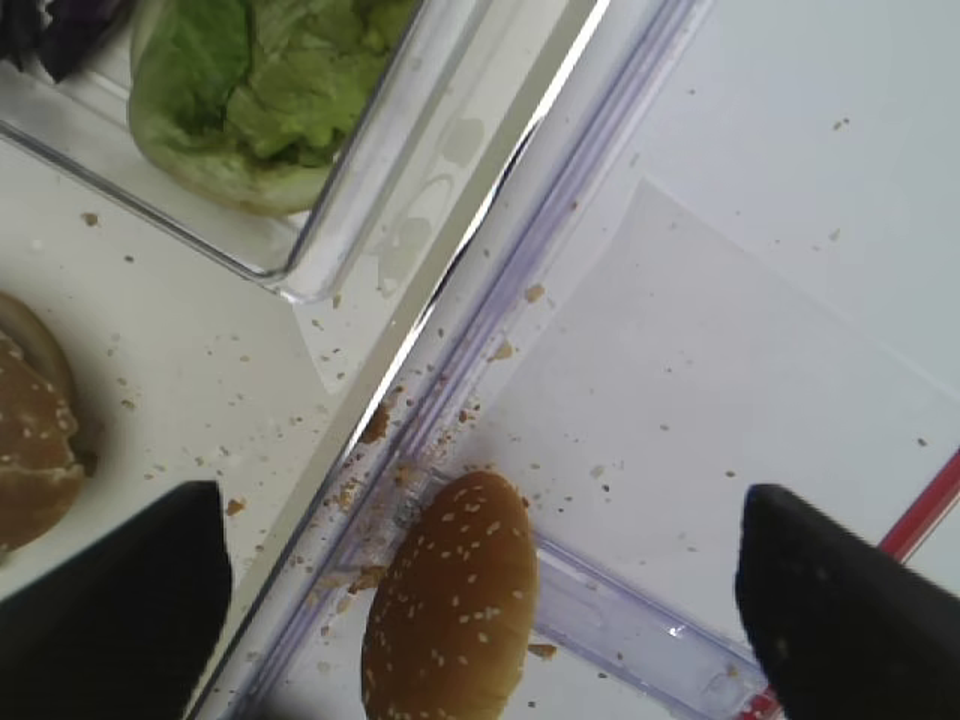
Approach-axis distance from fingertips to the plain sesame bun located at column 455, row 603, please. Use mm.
~58 mm

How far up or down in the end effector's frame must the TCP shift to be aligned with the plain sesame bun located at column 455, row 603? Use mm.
down 64 mm

